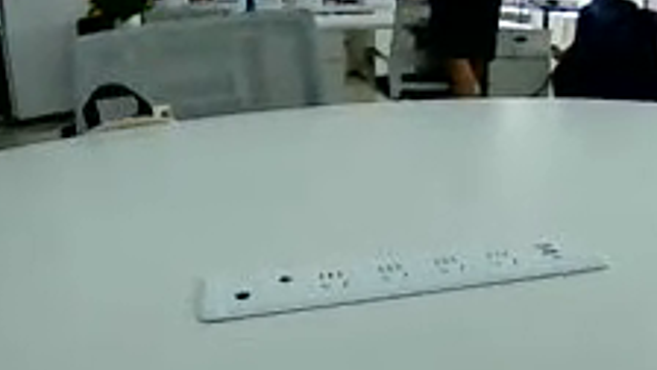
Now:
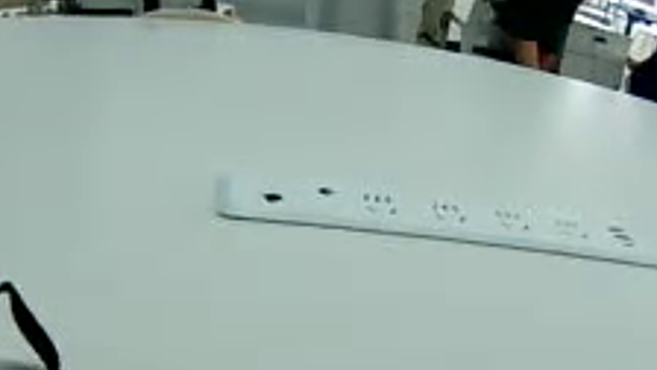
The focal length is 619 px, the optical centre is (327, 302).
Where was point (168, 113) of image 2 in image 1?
[136, 231]
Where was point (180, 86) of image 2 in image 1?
[139, 201]
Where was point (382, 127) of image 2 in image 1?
[325, 200]
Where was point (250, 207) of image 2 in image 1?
[225, 308]
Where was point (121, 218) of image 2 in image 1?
[123, 339]
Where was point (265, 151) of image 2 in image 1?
[226, 249]
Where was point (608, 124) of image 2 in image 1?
[532, 138]
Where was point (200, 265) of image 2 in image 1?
[198, 367]
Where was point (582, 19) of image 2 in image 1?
[502, 23]
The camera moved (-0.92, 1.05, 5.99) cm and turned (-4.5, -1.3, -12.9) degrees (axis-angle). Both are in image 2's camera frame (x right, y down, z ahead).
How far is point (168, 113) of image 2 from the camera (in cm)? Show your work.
Match in image 1: (136, 231)
Lens distortion: too large to triangulate
Depth by eye ≈ 44.7 cm
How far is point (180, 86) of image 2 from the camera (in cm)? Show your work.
Match in image 1: (139, 201)
Lens distortion: too large to triangulate
Depth by eye ≈ 51.5 cm
